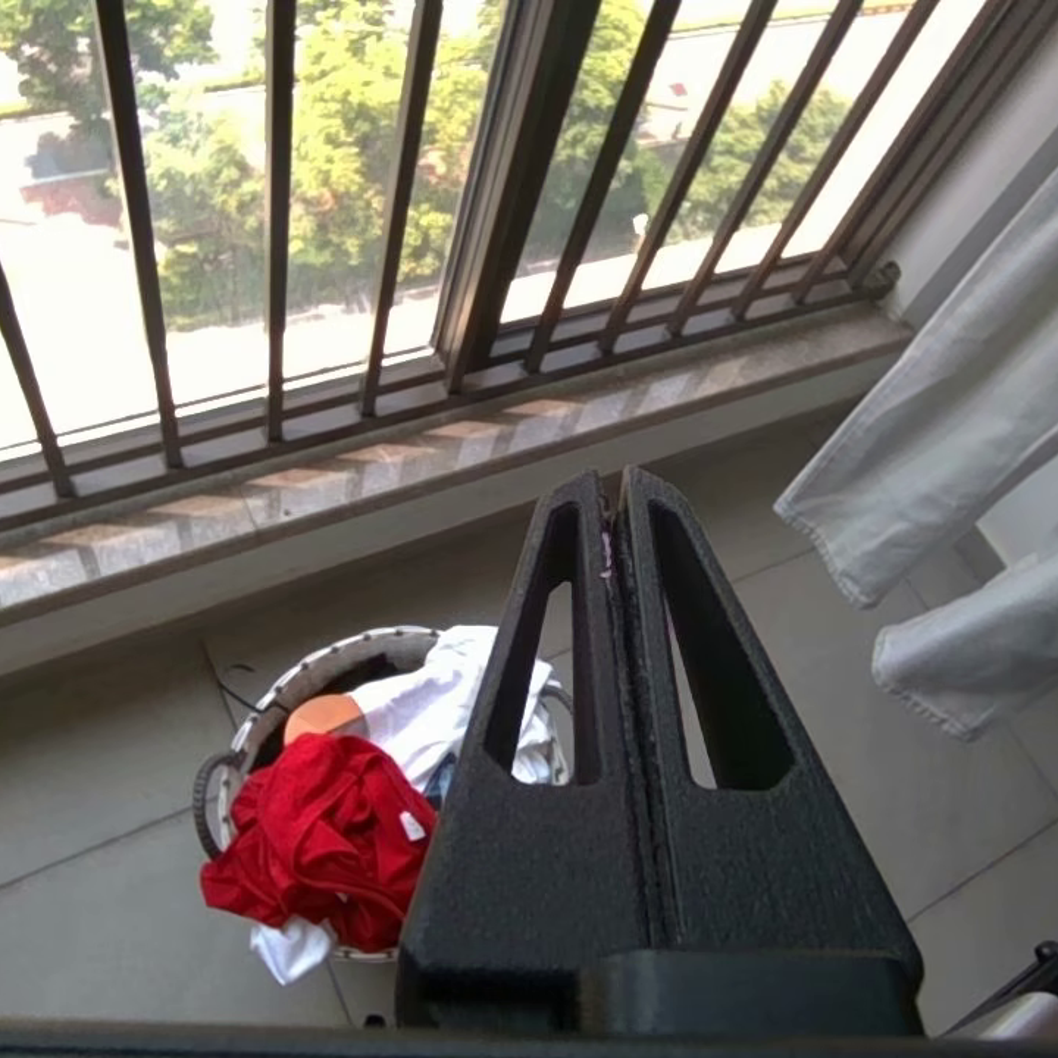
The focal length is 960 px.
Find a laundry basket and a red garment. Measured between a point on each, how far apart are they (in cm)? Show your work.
Laundry basket: pixel (382, 651), depth ~ 116.9 cm
Red garment: pixel (324, 857), depth ~ 92.9 cm
Gap across the image ~ 17.4 cm
Depth gap = 116.9 - 92.9 = 24.0 cm
Distance = sqrt(gap across the image**2 + depth gap**2) = sqrt(17.4**2 + 24.0**2) = 29.6 cm
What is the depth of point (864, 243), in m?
1.652
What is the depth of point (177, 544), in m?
1.224
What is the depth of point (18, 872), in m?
1.271
